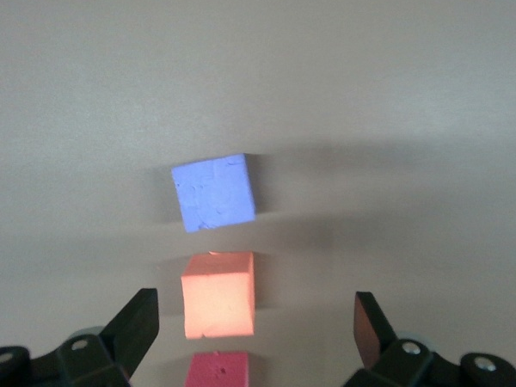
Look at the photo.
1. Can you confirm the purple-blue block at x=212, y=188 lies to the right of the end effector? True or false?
false
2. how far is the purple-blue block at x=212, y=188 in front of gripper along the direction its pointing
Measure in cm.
12.8 cm more.
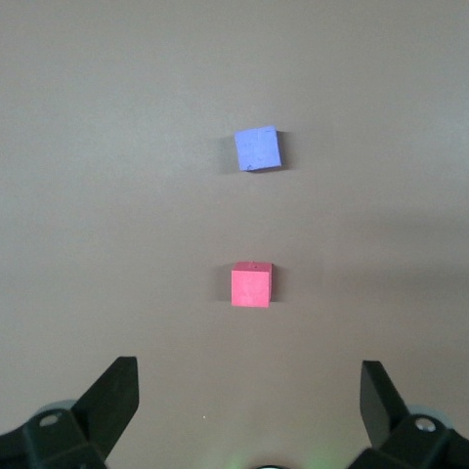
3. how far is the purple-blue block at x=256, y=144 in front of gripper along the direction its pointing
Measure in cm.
41.7 cm more.
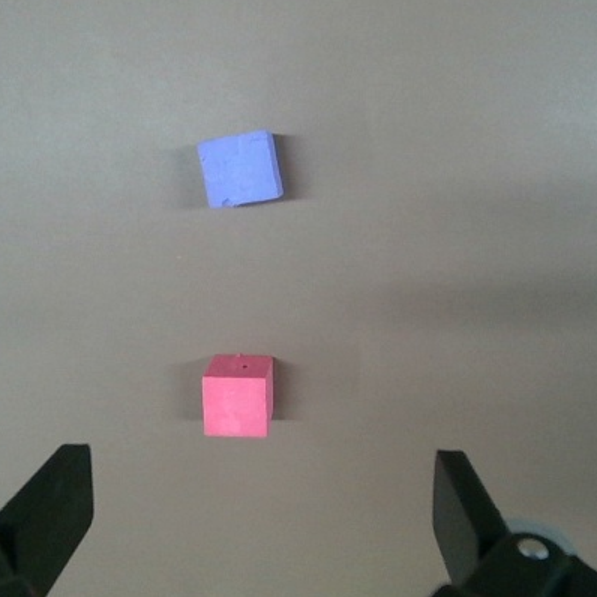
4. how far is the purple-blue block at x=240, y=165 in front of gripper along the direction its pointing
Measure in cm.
34.9 cm more.
